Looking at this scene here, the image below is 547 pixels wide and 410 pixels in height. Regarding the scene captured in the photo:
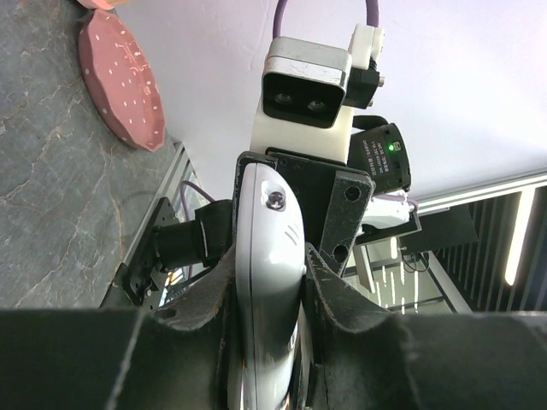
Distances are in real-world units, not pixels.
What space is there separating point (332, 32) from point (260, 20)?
13.6 centimetres

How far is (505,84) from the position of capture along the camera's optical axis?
0.691 m

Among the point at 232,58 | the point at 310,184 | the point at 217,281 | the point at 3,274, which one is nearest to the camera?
the point at 217,281

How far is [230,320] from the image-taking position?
8.6cm

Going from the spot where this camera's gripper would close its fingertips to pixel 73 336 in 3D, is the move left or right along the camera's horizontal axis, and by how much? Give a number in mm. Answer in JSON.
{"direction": "left", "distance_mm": 18}

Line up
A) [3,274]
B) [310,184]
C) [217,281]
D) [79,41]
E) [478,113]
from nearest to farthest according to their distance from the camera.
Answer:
[217,281] < [310,184] < [3,274] < [79,41] < [478,113]

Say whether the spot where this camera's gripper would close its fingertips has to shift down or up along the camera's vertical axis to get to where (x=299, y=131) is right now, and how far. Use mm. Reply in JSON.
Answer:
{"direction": "up", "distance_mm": 63}

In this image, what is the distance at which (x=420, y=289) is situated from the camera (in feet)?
11.996

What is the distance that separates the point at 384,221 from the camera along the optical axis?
482 millimetres

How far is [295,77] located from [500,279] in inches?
139.33

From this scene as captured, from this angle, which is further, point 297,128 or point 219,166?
point 219,166

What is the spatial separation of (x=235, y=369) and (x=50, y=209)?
28.5cm

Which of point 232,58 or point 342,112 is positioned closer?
point 342,112

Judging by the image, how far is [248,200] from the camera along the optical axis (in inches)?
3.99

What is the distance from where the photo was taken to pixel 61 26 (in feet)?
1.242

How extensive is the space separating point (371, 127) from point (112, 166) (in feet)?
1.058

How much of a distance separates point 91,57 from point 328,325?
0.442 m

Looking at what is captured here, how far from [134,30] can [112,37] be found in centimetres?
13.7

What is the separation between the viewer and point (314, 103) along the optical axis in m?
0.177

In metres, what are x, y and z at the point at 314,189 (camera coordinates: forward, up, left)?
(0.189, 0.009, -0.020)

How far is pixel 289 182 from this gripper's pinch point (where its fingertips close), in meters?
0.054

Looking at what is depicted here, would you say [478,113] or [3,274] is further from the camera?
[478,113]

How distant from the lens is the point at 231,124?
71.0cm

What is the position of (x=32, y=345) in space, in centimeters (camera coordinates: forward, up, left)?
(3.2, -1.3, 2.4)

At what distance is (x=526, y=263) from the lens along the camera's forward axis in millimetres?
2630

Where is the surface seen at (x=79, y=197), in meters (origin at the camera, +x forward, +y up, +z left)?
(0.345, 0.008, 0.207)

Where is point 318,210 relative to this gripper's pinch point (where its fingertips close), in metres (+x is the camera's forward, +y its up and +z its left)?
(0.038, 0.017, -0.024)
